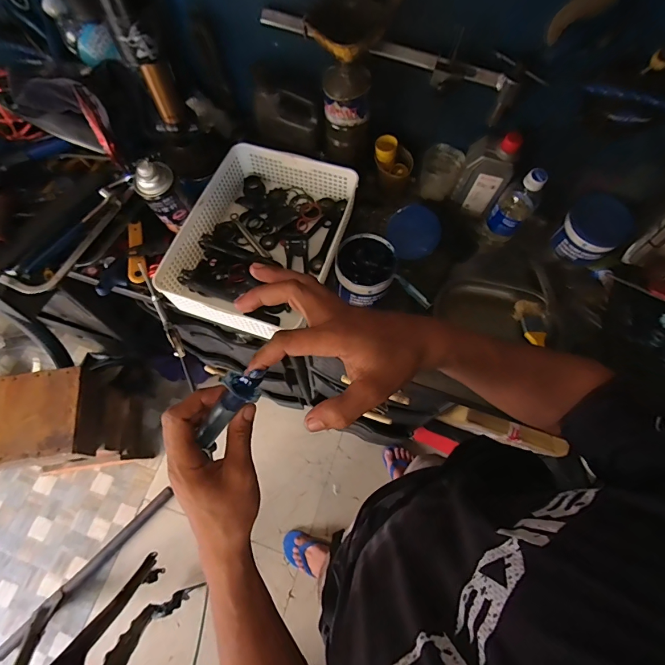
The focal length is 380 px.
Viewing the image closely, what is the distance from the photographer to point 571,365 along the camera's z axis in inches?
14.33

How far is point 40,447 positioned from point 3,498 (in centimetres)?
57.4

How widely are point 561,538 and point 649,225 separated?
659mm

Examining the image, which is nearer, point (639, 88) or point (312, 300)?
point (312, 300)

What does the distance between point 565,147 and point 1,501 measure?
194.7 cm

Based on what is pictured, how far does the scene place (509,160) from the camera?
2.020ft

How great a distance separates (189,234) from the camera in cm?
64.2

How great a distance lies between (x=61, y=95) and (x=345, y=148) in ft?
1.580

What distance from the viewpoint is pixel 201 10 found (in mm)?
607

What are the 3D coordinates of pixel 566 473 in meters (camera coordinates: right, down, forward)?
(0.202, 0.123, 0.329)

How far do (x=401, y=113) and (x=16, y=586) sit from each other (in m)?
1.791

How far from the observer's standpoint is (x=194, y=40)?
65.9cm

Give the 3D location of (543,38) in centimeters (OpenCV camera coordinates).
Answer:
(27.2, -37.9, 48.9)

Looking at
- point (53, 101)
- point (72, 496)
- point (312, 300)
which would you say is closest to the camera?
point (312, 300)

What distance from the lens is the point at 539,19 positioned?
47.5 cm

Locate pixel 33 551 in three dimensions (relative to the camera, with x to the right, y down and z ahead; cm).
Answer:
(-104.1, 76.2, 132.2)

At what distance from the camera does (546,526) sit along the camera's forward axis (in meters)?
0.253

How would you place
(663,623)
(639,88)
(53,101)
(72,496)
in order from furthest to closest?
1. (72,496)
2. (53,101)
3. (639,88)
4. (663,623)

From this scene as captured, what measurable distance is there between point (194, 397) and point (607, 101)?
63.7 cm

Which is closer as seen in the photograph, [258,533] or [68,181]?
[68,181]

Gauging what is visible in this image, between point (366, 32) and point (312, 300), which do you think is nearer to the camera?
point (312, 300)

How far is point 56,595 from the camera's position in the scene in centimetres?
124.1

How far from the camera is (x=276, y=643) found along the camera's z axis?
13.10 inches
